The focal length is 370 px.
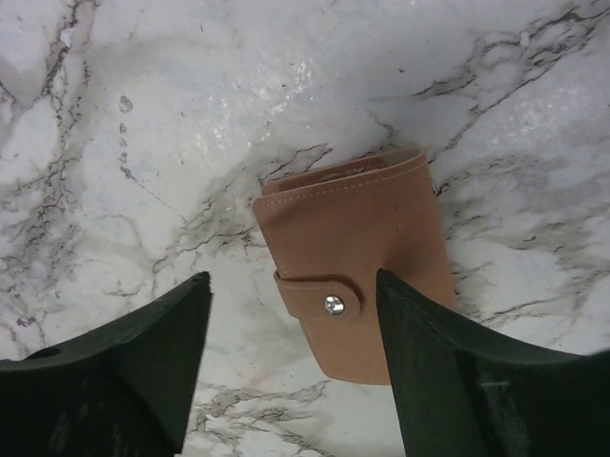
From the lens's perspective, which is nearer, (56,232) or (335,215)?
(335,215)

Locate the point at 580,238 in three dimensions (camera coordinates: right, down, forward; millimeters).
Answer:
(112, 3, 152)

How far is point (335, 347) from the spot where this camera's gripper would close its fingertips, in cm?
5.3

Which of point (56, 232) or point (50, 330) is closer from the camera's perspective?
point (56, 232)

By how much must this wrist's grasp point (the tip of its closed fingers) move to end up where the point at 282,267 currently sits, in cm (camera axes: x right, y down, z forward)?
(-0.6, -0.3, 2.0)

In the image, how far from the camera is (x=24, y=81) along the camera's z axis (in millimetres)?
185

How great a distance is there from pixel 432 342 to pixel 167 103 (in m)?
0.153

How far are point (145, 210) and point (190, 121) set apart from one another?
6.2 centimetres

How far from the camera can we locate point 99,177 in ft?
0.662

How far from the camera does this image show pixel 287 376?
24.0 centimetres

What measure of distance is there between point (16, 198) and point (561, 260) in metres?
0.298

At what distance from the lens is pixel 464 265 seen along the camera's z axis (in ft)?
0.562

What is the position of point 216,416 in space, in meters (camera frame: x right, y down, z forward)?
(-0.070, 0.142, 0.284)

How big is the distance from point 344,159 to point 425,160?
3.7cm

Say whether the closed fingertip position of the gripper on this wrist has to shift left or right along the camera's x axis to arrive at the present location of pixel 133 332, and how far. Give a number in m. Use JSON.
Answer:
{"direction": "left", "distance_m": 0.035}

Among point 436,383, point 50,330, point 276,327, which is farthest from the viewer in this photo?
point 50,330

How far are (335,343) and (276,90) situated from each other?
0.118 metres

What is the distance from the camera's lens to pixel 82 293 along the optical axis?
0.254m

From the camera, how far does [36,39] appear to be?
17.2 centimetres

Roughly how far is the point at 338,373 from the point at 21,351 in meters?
0.289

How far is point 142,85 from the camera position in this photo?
0.556ft

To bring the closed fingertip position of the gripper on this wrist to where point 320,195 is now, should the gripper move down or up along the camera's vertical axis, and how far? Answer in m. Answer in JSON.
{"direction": "up", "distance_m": 0.033}

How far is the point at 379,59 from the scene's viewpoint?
0.459ft

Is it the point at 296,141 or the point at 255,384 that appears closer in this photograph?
the point at 296,141

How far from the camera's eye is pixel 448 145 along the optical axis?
0.487ft

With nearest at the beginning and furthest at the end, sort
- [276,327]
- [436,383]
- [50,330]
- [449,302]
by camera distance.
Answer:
[436,383], [449,302], [276,327], [50,330]

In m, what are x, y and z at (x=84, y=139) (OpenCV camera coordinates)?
(-0.116, -0.048, 0.192)
